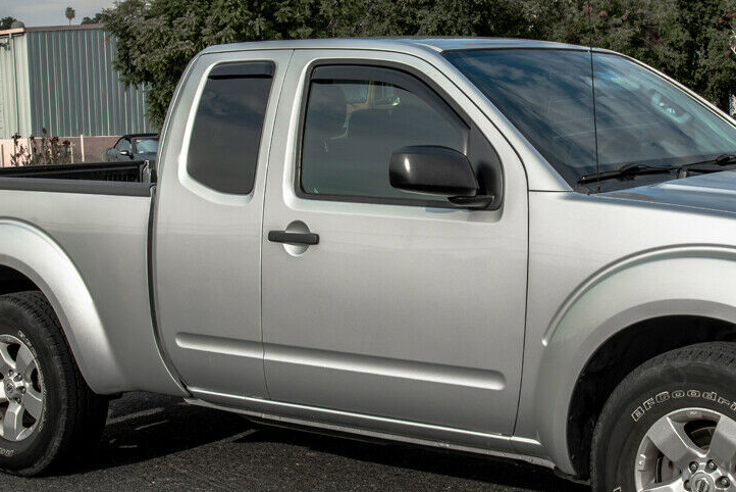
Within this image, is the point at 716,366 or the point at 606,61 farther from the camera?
the point at 606,61

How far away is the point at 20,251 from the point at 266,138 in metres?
1.39

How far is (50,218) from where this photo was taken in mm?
5409

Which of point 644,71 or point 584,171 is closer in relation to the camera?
point 584,171

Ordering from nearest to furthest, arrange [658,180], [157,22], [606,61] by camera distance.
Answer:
[658,180] → [606,61] → [157,22]

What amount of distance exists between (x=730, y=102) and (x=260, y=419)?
48.0 m

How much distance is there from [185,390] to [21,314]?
876 millimetres

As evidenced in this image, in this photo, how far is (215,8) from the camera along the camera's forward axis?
26410 mm

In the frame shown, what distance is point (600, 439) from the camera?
377 centimetres

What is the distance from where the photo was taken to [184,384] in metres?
5.05

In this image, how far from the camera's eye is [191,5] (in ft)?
88.7

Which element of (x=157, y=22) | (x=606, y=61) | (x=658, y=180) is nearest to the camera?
(x=658, y=180)

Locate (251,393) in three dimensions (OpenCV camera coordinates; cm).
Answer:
(-45, 58, 482)

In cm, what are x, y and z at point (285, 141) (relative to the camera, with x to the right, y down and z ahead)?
(-31, -40, 471)

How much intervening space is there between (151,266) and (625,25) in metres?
31.3

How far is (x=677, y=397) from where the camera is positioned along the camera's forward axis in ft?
11.7

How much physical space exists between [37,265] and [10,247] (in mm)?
192

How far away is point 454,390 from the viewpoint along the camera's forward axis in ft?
13.7

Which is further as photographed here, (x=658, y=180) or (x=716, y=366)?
(x=658, y=180)

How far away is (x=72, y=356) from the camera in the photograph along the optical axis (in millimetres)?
5387

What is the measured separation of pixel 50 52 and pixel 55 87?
1.21m

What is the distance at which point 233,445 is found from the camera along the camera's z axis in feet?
19.6

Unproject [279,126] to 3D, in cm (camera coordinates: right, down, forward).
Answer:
(-34, -46, 475)
